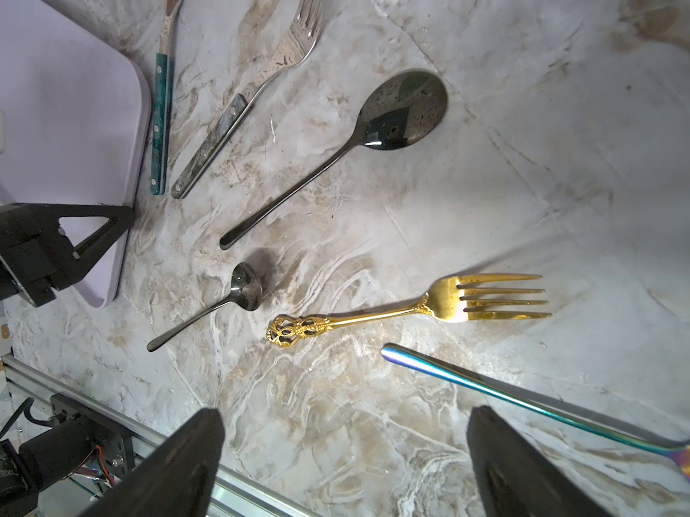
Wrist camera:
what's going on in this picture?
various pieces of cutlery are spread out on a marble-patterned surface next to a pale tray, with some black robot parts around the edges.
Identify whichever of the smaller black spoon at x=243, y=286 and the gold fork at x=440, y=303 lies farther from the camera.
smaller black spoon
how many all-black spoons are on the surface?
two of them
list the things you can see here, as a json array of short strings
["black spoons", "gold fork", "fork with grey handle", "utensil with teal handle", "utensil with rainbow-tinted handle", "pale purple tray", "black gripper parts", "metal rail"]
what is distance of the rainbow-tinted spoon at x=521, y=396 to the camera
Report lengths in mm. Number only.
173
